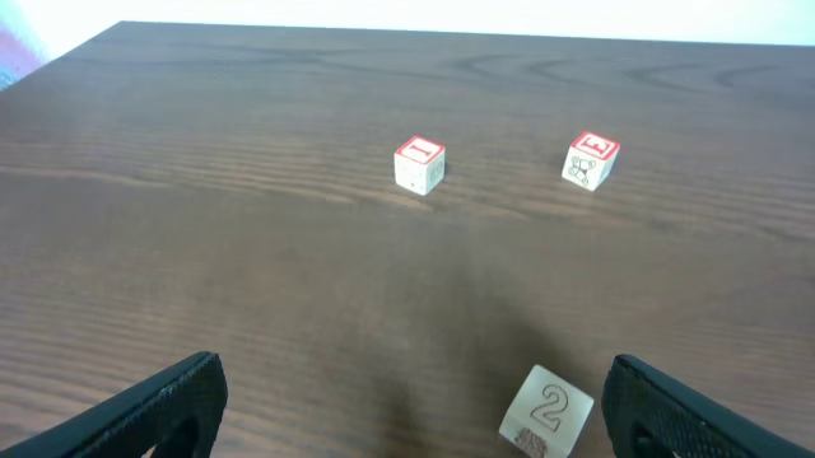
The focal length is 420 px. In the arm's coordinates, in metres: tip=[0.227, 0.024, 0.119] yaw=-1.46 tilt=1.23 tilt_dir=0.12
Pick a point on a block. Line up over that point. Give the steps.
Block: at (548, 414)
Going straight down, the gripper lands: below the image
Gap right in the image ≈ 0.061 m
Gap up in the image ≈ 0.027 m
Image right, in the arm's axes = (cos(yaw), sin(yaw)) = (cos(-1.46), sin(-1.46)) = (0.111, -0.994)
Image up, in the arm's axes = (-sin(yaw), cos(yaw)) = (0.994, 0.111)
Move = gap right * image right + gap up * image up = 0.061 * (0.111, -0.994) + 0.027 * (0.994, 0.111) = (0.034, -0.058) m
Target = tip + move = (0.227, 0.024) + (0.034, -0.058) = (0.261, -0.034) m
Distance to move = sqrt(0.034^2 + (-0.058)^2) = 0.067 m
Lined up to begin with (within 0.02 m)? 0.067 >= 0.02, so no
